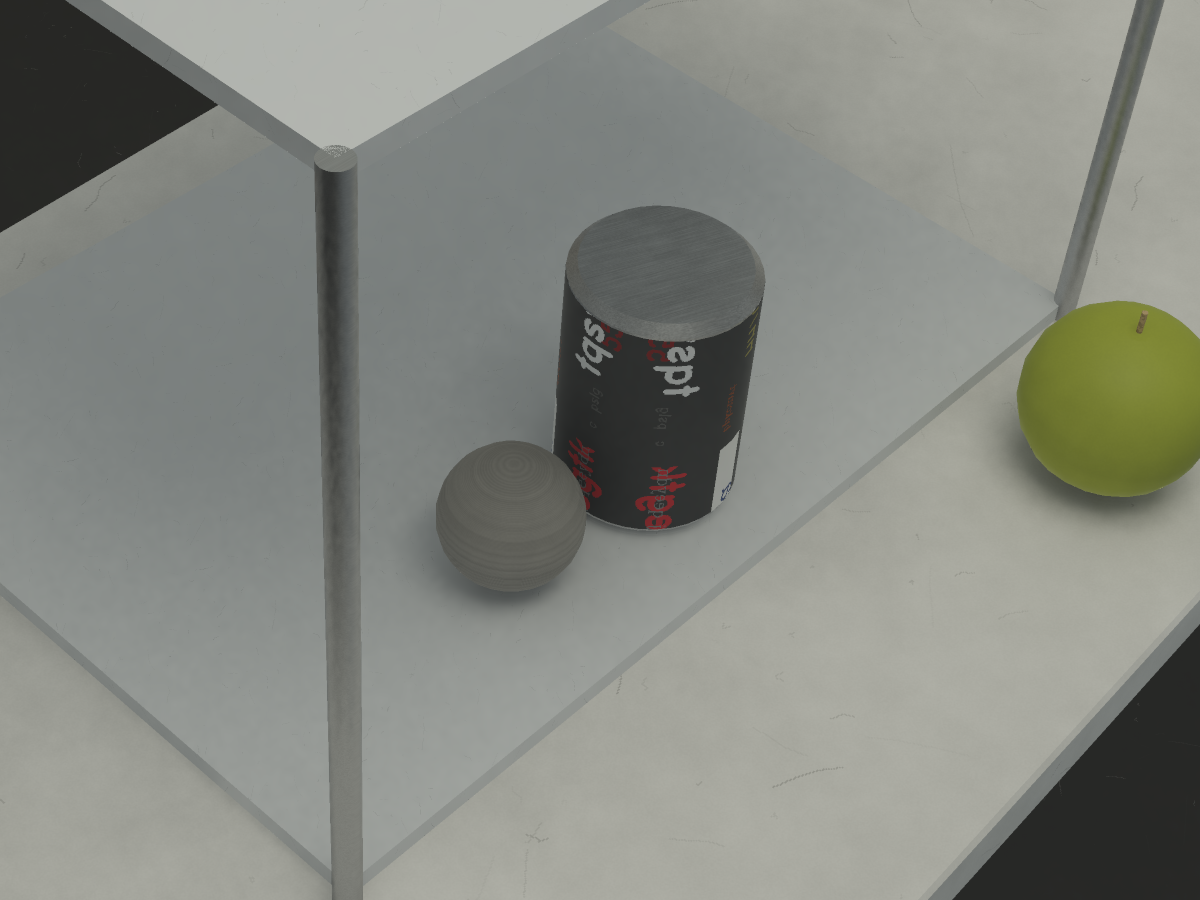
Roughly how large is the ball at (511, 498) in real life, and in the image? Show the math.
True size ≈ 5.6 cm
Edges: (511, 441), (511, 591)
Size in pixels = 591 − 441 = 150 px
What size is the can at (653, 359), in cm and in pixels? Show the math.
True size ≈ 12.6 cm
Edges: (629, 528), (675, 207)
Size in pixels = √((675 − 629)² + (528 − 207)²) = 324 px
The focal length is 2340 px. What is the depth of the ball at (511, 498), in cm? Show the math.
Distance = focal length × true size ÷ size in pixels = 2340 × 5.6 ÷ 150 = 87.4 cm
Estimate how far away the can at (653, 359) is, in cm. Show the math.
Distance = focal length × true size ÷ size in pixels = 2340 × 12.6 ÷ 324 = 91.0 cm
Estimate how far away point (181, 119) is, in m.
2.468
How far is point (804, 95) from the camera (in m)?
1.136
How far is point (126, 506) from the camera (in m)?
0.907
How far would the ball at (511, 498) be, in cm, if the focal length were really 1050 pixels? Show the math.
Distance = focal length × true size ÷ size in pixels = 1050 × 5.6 ÷ 150 = 39.2 cm
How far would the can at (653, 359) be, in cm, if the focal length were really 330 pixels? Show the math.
Distance = focal length × true size ÷ size in pixels = 330 × 12.6 ÷ 324 = 12.8 cm
